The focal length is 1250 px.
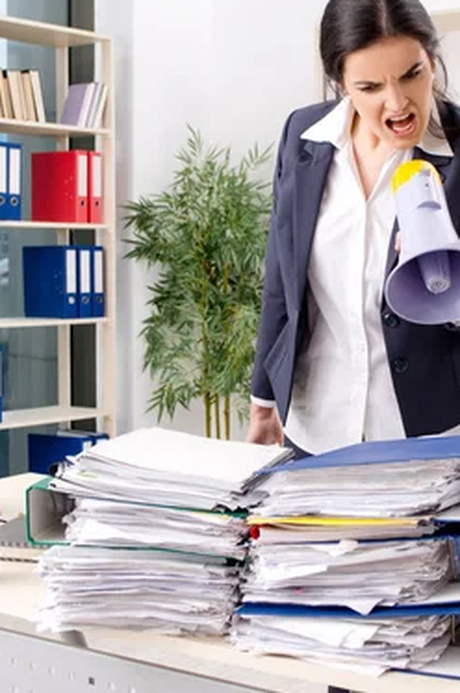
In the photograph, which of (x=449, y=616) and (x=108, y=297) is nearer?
(x=449, y=616)

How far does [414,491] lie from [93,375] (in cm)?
423

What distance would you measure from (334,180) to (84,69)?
141 inches

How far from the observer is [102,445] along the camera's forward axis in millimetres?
1636

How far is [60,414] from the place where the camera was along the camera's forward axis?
5.15m

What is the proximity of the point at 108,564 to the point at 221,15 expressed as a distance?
4.42 m

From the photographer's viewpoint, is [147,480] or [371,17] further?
[371,17]

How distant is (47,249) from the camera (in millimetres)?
5024

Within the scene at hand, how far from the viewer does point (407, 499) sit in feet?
4.37

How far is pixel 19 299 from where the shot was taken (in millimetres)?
5317

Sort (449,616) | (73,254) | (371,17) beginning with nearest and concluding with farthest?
(449,616), (371,17), (73,254)

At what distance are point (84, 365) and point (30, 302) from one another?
50 centimetres

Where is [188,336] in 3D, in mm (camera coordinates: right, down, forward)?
(-178, -43, 5326)

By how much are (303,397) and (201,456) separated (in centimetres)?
55

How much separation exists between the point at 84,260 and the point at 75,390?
0.73 m

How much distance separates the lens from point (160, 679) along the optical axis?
1.54m

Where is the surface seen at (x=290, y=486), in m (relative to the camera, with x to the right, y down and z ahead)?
(0.07, 0.16, 1.41)

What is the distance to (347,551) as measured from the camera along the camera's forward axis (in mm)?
1357

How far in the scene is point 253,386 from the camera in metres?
2.18

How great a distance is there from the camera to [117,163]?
537cm

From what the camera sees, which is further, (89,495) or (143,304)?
(143,304)

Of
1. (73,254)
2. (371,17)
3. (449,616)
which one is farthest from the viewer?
(73,254)

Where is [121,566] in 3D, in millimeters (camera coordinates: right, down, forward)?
(-128, 260, 1480)
